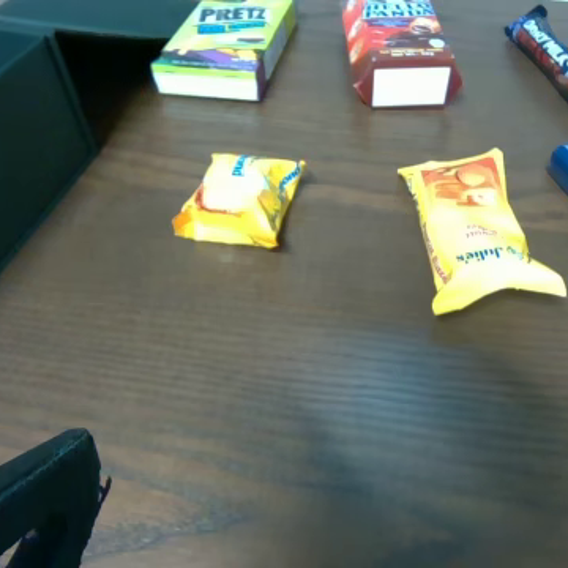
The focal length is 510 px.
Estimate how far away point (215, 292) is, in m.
0.270
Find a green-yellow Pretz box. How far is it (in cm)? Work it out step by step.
Position in the image: (218, 60)
Edges: (163, 50), (281, 50)
Span in the image = 281 - 163 = 118 px
True span ≈ 9.1 cm
Depth = focal length · true span / span in the image = 510 · 9.1 / 118 = 39.3 cm
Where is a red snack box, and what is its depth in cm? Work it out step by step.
Position in the image: (407, 76)
Edges: (349, 53), (452, 53)
Span in the image = 452 - 349 = 103 px
True span ≈ 7.7 cm
Depth = focal length · true span / span in the image = 510 · 7.7 / 103 = 38.1 cm
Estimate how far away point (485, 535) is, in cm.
19.9
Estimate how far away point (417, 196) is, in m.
0.303
